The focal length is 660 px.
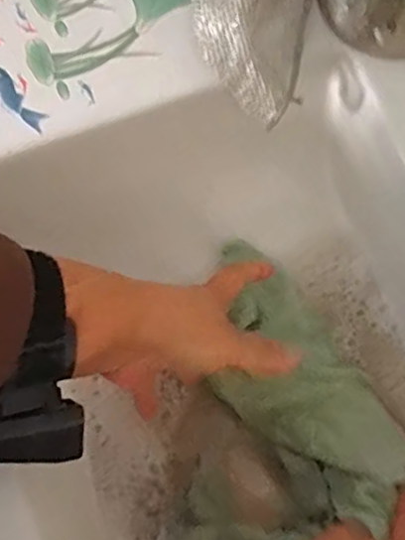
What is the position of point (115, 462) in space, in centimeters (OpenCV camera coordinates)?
(-6.0, 13.4, 47.4)

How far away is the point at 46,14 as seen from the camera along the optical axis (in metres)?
0.430

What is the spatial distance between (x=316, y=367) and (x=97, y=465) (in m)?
0.169

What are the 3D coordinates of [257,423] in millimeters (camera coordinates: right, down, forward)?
(40, 110, 485)

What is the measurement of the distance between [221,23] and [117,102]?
0.272ft

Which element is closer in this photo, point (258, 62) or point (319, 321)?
point (258, 62)

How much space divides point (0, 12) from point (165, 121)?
13.1 centimetres

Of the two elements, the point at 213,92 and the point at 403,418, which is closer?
the point at 213,92

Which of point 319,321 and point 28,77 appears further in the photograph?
point 319,321

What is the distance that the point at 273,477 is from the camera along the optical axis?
481 millimetres

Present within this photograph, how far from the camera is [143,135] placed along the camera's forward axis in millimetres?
425

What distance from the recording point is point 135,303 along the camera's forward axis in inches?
14.15

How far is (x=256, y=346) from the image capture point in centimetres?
40.1

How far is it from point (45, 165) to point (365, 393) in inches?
10.92

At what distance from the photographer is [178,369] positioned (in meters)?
0.490

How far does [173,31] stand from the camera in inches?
16.77

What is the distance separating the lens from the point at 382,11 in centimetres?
39.1

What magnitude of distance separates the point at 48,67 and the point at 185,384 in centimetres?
24.0

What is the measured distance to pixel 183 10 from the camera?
42.8cm

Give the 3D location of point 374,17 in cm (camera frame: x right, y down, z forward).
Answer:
(10.6, -15.6, 39.5)

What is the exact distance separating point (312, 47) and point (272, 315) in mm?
197
